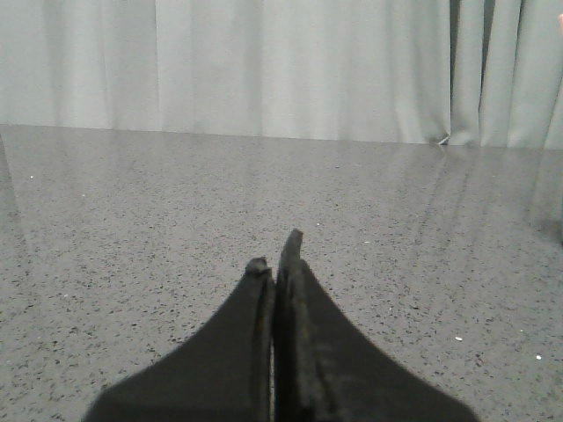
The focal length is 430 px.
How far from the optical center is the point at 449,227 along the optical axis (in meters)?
0.431

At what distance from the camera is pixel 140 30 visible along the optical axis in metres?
0.728

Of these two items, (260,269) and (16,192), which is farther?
(16,192)

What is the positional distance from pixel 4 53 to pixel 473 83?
0.815 m

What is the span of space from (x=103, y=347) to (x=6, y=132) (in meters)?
0.639

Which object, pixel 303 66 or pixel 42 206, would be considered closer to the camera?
pixel 42 206

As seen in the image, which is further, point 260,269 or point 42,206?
point 42,206

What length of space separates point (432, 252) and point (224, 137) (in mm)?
490

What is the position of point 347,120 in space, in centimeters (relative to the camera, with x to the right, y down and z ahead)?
(11.9, -12.9, 78.6)

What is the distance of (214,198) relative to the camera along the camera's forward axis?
0.481m

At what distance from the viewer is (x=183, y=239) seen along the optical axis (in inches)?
14.90

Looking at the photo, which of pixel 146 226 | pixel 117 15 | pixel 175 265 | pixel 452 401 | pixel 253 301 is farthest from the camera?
pixel 117 15

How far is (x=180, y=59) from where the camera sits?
742 millimetres

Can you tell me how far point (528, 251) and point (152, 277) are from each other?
320mm

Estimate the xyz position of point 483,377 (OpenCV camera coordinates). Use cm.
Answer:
(10.9, 10.1, 23.6)

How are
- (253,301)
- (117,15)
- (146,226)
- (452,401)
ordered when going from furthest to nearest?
(117,15) → (146,226) → (253,301) → (452,401)

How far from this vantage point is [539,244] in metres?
0.400

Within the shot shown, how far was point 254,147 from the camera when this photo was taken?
716 millimetres

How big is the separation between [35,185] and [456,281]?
0.454 meters

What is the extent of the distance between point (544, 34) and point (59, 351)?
82.8 cm

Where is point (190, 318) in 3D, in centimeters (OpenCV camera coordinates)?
(-5.8, 8.0, 27.2)

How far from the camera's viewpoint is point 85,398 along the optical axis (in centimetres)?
21.0

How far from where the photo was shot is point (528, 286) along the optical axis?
0.329 m
